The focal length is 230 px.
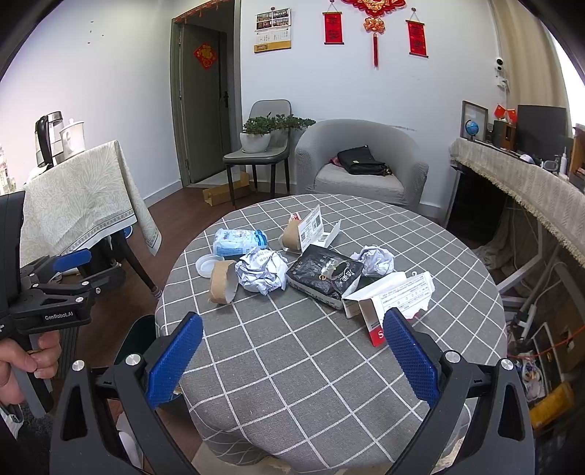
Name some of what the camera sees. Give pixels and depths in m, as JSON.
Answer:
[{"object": "white plastic lid", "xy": [206, 263], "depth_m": 0.289}, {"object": "round grey checked table", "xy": [329, 365], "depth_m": 0.174}, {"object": "blue-white tissue pack", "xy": [238, 239], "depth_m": 0.297}, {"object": "torn white carton", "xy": [391, 294], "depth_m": 0.175}, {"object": "black packet", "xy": [324, 276], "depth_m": 0.236}]

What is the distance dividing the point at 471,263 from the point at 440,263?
7.1 cm

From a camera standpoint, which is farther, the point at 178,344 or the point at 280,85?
the point at 280,85

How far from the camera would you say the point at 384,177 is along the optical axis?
1188mm

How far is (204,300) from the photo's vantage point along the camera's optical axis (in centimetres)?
23.9

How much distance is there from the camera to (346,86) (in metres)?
1.306

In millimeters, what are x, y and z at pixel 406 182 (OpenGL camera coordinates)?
(592, 330, -1025)

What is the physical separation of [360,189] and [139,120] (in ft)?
6.616

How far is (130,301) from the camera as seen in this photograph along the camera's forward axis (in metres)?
0.879

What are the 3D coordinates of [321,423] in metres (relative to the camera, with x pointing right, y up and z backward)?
(0.022, -0.134, -0.130)

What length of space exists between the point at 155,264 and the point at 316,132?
3.991 feet

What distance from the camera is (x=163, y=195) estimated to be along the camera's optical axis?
6.746 feet

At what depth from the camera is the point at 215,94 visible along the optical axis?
87.18 inches

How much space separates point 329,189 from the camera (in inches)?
45.06

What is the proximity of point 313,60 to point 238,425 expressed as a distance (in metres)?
1.912

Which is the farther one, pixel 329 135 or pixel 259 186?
pixel 259 186

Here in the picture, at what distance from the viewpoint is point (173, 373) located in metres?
0.071

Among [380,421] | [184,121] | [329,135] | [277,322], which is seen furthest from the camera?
[184,121]
